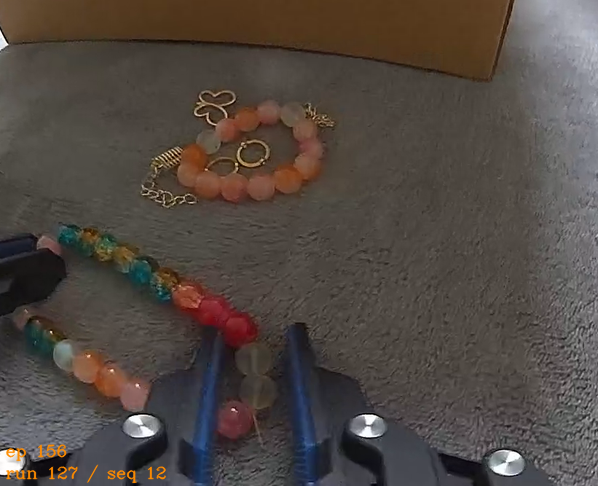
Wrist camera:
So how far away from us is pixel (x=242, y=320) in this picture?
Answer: 0.121m
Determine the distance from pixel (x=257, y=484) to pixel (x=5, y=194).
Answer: 0.151m
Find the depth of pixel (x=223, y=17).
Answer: 0.186m
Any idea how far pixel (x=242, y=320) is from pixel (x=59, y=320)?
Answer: 0.063m
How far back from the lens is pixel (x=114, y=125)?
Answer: 0.173m
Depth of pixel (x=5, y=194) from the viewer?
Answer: 0.158m
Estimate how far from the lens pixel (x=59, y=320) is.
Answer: 0.130m
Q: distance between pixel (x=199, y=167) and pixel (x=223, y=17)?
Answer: 0.082m
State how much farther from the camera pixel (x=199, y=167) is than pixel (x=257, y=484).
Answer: 0.056m
